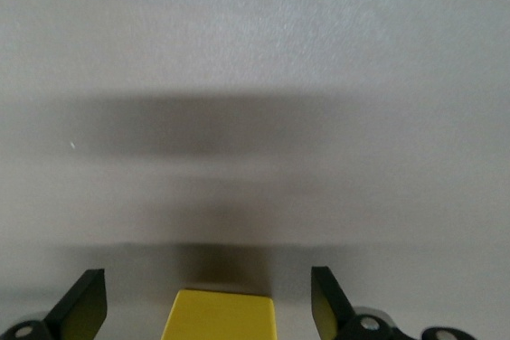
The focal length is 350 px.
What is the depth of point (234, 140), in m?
0.17
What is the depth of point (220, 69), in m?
0.16
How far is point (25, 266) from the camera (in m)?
0.19
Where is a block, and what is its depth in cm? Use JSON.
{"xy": [217, 326], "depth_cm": 15.9}
